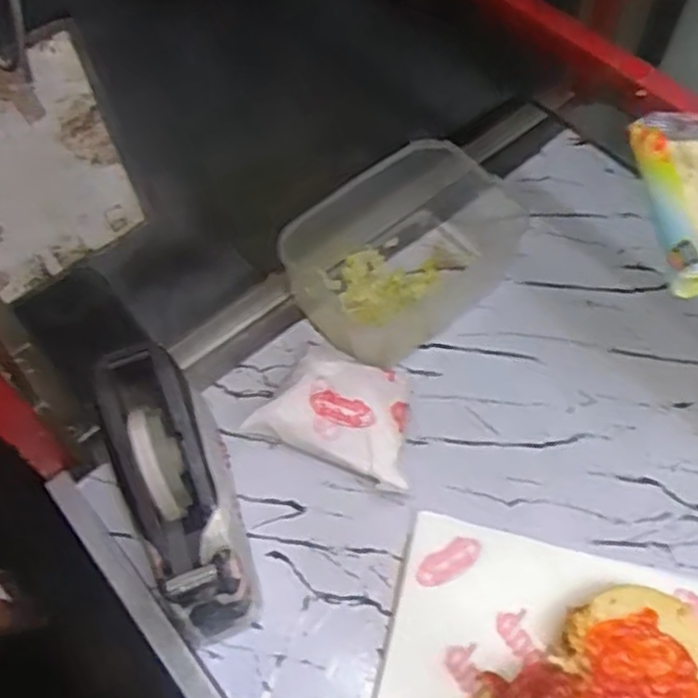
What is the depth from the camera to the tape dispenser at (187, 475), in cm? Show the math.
Edges: (125, 349), (233, 634)
Real span across the view ≈ 22.6 cm
Span in pixels = √((233 - 125)² + (634 - 349)²) = 305 px
Focal length ≈ 730 px
Distance = focal length · real span / span in pixels = 730 · 22.6 / 305 = 54.1 cm
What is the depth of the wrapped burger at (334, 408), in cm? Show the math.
Edges: (242, 423), (408, 489)
Real span across the view ≈ 14.7 cm
Span in pixels = √((408 - 242)² + (489 - 423)²) = 179 px
Distance = focal length · real span / span in pixels = 730 · 14.7 / 179 = 59.9 cm
